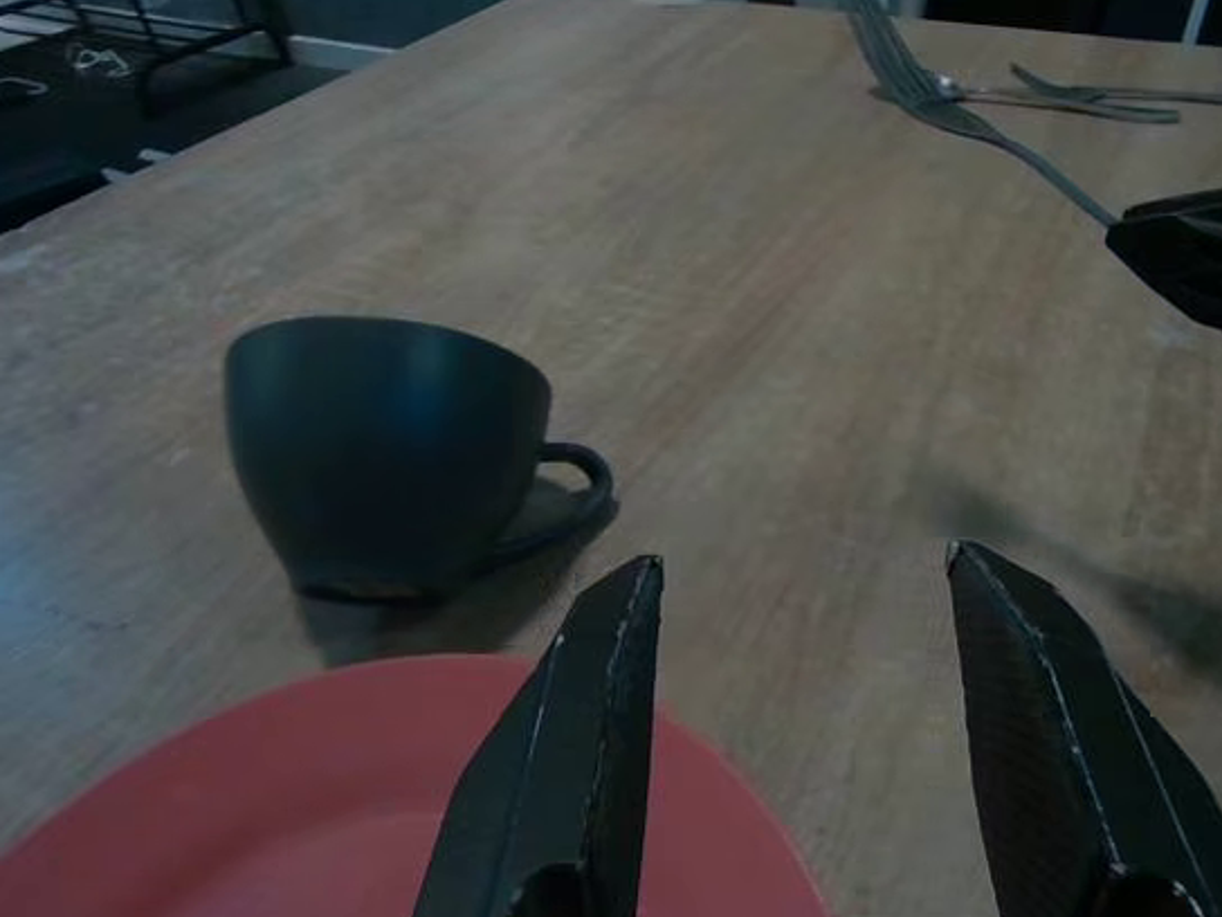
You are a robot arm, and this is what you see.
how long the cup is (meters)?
0.110 metres.
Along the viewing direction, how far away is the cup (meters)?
0.233 metres.
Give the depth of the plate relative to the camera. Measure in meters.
0.209 metres.
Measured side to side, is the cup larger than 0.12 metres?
No.
